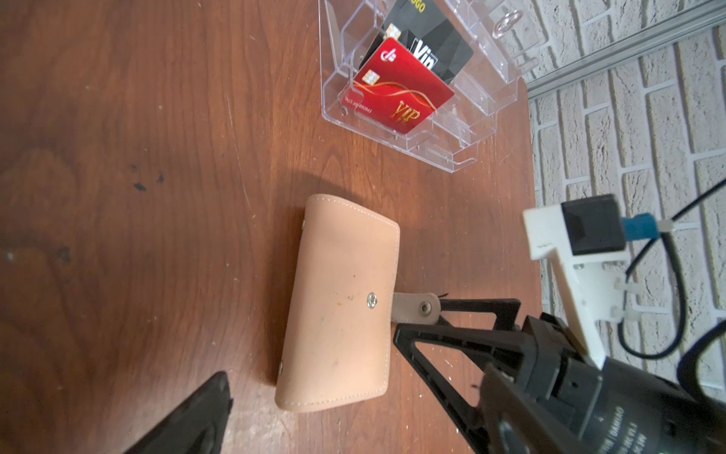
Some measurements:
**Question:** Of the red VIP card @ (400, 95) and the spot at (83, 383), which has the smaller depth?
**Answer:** The spot at (83, 383) is the nearer one.

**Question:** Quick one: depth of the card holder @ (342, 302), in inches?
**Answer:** The card holder @ (342, 302) sits about 6.1 in away.

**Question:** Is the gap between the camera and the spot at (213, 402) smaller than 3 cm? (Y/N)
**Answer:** N.

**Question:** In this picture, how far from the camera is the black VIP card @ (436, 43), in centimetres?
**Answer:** Around 17.8 cm.

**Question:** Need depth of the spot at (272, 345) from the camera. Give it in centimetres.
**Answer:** Looks like 14.5 cm.

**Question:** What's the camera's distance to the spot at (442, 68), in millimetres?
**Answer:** That's 194 mm.

